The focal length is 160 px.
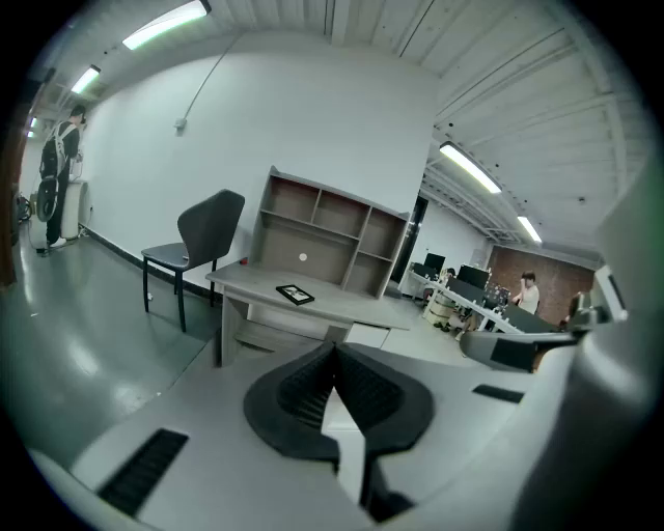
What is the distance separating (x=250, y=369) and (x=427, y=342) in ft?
9.022

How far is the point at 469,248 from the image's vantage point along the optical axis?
3.876m

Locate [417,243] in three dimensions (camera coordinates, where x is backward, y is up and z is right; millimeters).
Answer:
(-3732, 581, 2240)

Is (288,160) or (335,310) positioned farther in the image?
(288,160)

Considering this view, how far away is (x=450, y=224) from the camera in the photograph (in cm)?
368.2

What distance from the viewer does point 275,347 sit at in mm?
922

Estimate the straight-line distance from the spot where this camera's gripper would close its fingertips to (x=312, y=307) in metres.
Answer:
0.577

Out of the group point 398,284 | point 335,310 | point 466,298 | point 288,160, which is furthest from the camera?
point 398,284

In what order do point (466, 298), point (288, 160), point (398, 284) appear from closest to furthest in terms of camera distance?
1. point (288, 160)
2. point (466, 298)
3. point (398, 284)

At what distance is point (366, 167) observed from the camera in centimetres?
93.9

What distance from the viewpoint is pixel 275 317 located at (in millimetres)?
1100

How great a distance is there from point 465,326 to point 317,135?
394.4 cm

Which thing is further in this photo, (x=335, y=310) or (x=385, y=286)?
(x=385, y=286)

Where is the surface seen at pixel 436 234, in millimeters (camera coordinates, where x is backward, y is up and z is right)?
(-3717, 829, 2832)

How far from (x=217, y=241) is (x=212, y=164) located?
2.130 feet

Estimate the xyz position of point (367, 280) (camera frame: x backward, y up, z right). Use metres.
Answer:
(-1.117, -0.109, 0.268)

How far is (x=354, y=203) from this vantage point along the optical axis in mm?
954

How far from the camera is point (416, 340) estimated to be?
2.040 metres

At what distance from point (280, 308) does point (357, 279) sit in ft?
2.029

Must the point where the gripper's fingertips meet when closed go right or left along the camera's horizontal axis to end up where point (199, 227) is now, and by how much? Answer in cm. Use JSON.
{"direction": "left", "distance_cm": 58.3}

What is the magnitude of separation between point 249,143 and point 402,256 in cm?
381.8

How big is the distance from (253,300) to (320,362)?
0.639 metres

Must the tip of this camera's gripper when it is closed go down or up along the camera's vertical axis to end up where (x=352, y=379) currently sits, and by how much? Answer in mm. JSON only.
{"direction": "down", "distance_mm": 20}

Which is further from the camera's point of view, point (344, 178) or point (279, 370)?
point (344, 178)

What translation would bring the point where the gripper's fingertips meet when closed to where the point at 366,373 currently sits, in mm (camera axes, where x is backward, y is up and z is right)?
(36, -6, 12)

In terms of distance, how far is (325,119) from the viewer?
843 millimetres

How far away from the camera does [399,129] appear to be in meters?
0.879
